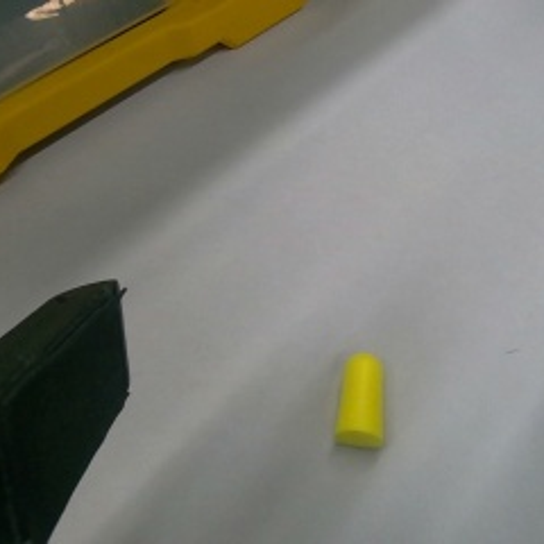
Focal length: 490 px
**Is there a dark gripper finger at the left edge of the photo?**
Yes, there is.

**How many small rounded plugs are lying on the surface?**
One.

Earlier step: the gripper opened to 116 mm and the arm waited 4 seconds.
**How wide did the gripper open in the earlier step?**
116 mm.

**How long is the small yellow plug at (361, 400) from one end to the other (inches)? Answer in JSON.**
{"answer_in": 1.0}

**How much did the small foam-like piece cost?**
Can't tell from the photo.

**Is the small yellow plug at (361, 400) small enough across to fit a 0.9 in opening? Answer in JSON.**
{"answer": true}

